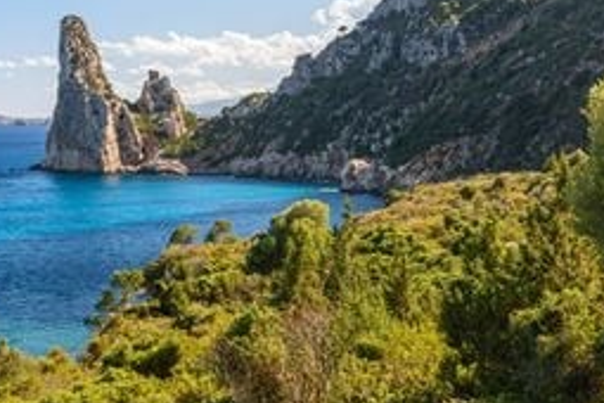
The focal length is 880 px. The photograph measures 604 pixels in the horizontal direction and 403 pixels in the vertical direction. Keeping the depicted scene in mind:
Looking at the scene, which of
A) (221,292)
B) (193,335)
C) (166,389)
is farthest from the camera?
(221,292)

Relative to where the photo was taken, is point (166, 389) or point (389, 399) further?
point (166, 389)

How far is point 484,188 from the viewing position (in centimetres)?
7857

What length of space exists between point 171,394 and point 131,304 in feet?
121

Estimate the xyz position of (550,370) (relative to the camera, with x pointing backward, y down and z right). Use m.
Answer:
(-15.15, 3.03, 4.45)

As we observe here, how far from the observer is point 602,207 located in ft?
63.1

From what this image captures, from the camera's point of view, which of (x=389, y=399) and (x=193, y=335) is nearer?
(x=389, y=399)

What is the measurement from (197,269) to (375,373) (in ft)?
139

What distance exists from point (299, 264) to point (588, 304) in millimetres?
23187

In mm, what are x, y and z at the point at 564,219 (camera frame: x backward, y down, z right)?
(-20875, 434, 6447)

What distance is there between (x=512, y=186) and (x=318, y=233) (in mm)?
34068

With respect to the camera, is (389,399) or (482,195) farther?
(482,195)

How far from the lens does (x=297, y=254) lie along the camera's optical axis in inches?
1682

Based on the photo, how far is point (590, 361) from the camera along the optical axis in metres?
14.9

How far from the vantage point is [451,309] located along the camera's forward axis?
1997cm

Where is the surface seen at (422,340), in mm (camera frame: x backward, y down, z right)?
(-19489, 3135, 2736)

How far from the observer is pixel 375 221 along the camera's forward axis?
67.4 metres

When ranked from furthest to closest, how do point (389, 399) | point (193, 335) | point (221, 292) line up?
1. point (221, 292)
2. point (193, 335)
3. point (389, 399)

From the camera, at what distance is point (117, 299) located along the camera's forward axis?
200 ft

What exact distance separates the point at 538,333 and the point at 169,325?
99.7 ft

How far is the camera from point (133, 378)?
1146 inches

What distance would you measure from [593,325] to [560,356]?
0.84m

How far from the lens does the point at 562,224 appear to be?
20392 millimetres
